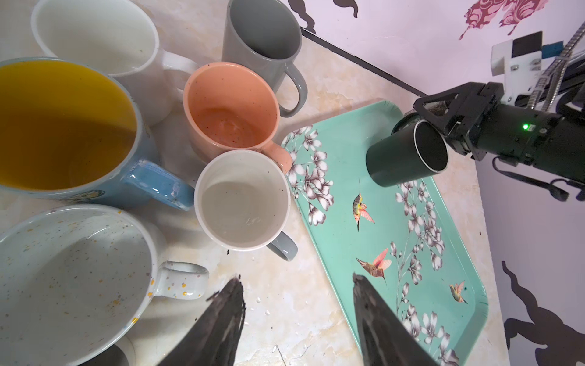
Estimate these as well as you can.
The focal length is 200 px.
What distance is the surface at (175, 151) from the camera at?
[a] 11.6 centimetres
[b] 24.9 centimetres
[b]
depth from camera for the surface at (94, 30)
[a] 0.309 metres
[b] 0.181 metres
[b]
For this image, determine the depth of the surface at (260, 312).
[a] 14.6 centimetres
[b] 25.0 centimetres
[b]
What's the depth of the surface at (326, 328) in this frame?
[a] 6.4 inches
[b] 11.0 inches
[b]
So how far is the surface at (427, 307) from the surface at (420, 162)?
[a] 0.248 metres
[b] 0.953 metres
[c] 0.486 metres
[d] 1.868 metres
[a]
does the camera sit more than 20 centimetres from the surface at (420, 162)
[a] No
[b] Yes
[b]
